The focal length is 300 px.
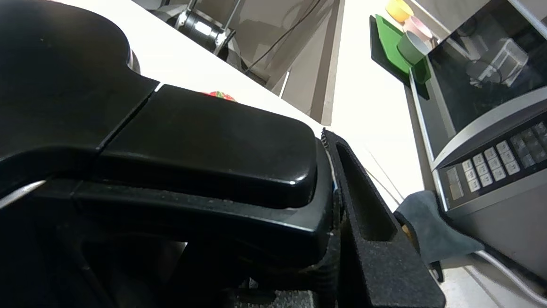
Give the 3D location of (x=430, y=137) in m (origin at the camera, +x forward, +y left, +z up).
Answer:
(0.659, -0.337, 0.034)

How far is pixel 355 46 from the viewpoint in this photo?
0.820 meters

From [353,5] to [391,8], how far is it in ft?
0.638

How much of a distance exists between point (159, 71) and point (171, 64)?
0.089 feet

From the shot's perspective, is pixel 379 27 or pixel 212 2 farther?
pixel 212 2

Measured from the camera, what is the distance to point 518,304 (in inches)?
22.70

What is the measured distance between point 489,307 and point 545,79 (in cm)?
38.5

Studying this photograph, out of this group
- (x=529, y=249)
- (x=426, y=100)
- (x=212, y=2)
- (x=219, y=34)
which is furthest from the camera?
(x=212, y=2)

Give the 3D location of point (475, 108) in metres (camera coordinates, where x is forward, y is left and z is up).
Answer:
(0.583, -0.382, 0.086)

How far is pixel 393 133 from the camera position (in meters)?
0.675

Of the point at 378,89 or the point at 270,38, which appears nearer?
the point at 378,89

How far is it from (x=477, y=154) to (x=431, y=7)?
0.989 meters

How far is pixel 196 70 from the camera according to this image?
0.462 m

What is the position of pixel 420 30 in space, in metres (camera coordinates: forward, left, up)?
(1.046, -0.503, 0.420)

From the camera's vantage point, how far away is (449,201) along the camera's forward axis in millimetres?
537

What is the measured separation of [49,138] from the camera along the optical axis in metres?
0.056

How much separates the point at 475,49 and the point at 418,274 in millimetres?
754

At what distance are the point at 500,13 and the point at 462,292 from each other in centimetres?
55.8

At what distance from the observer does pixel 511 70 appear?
1.806 feet

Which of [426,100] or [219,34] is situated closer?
[426,100]

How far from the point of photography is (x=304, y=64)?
3.627 ft

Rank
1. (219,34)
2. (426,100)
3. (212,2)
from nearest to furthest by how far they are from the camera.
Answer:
(426,100)
(219,34)
(212,2)

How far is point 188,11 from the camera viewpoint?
3.613 feet
